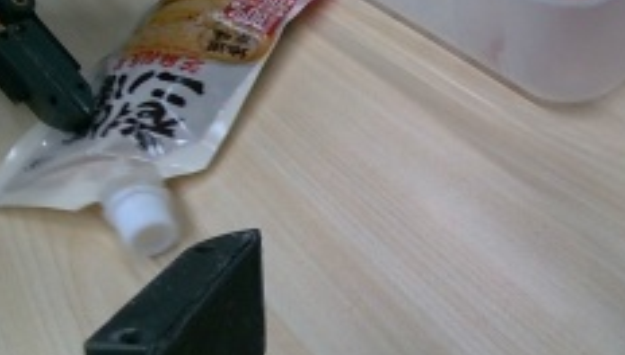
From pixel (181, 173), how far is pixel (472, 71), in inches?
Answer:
4.7
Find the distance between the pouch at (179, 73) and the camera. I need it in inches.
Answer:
10.1
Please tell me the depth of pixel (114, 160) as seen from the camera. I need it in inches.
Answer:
9.2
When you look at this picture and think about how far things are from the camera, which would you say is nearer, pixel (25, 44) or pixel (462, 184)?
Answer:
pixel (462, 184)
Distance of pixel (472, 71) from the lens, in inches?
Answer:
9.1
